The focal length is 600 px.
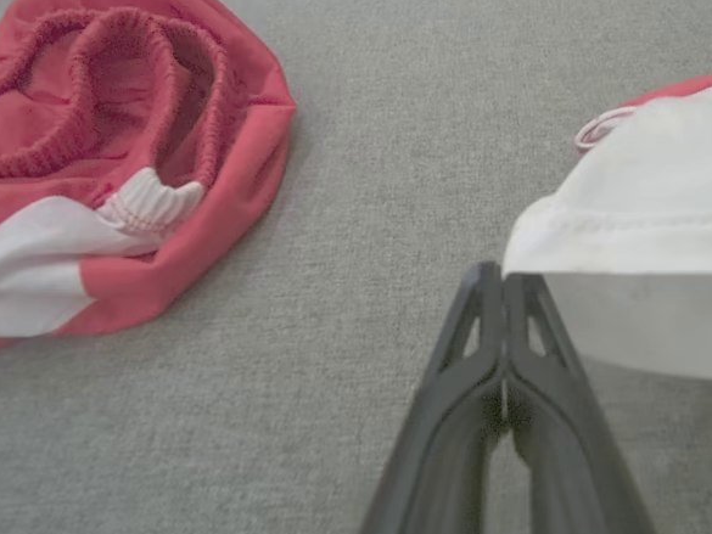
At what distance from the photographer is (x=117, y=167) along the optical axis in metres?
0.21

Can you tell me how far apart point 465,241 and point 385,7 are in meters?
0.19

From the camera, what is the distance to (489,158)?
20.5 centimetres

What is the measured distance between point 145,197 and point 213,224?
0.063 feet

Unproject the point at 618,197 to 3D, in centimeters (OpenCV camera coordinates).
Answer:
(4.9, -1.3, 10.4)

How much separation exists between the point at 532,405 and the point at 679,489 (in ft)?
0.25

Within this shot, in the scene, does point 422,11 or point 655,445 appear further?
point 422,11

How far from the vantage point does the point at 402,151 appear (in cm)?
21.9

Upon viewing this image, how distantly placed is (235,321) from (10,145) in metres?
0.09

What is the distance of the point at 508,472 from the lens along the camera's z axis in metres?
0.13

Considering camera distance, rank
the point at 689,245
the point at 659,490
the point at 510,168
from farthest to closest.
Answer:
the point at 510,168 → the point at 659,490 → the point at 689,245

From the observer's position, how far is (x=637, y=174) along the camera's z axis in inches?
4.26

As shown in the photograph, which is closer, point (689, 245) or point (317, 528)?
point (689, 245)

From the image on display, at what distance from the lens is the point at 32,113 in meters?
0.21

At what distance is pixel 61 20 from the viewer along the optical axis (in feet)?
0.74

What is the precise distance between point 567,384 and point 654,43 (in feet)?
0.73

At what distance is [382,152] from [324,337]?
0.262 feet

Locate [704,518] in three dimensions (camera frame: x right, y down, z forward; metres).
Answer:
(0.074, 0.056, 0.118)

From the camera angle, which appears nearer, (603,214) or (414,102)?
(603,214)

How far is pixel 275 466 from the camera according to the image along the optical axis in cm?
15.3

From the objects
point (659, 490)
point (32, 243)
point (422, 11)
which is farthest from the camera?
point (422, 11)

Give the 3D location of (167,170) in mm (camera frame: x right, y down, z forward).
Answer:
(-56, -30, 198)

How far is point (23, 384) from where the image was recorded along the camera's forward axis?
0.19 m
